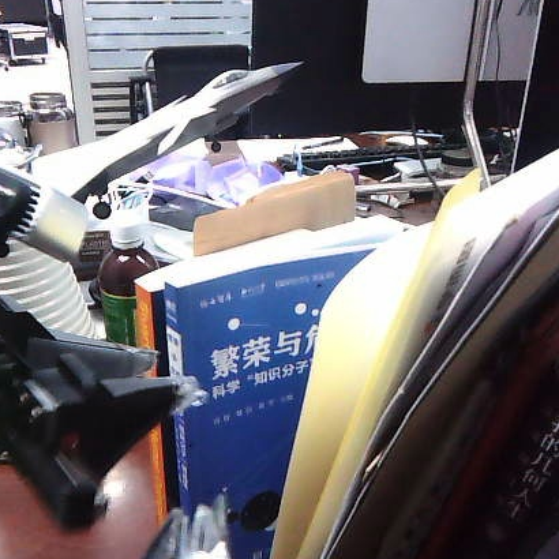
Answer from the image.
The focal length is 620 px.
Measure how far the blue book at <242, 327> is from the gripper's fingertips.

about 248mm

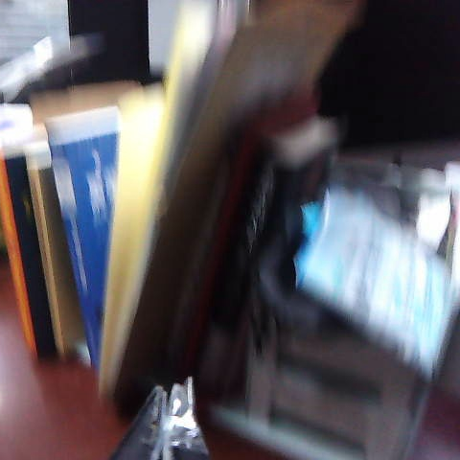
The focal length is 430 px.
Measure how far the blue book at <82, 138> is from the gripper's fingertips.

about 299mm

